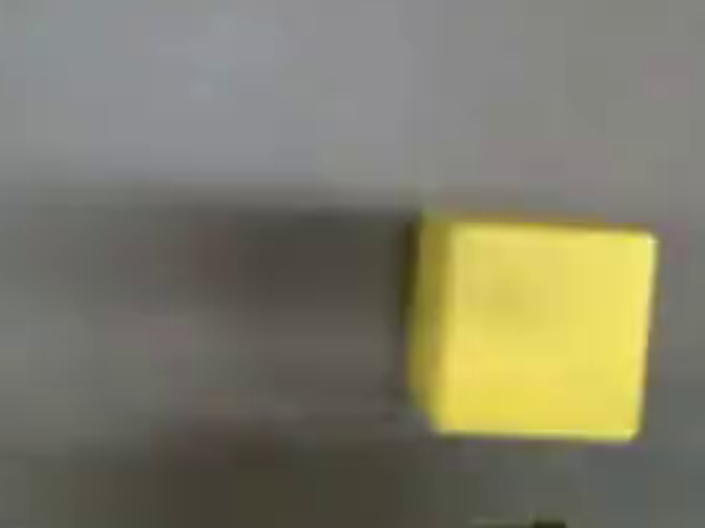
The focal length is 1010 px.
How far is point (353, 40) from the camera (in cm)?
26.8
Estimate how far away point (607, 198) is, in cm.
27.7
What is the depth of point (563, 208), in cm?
27.6
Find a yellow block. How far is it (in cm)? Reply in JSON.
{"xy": [530, 327], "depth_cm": 23.1}
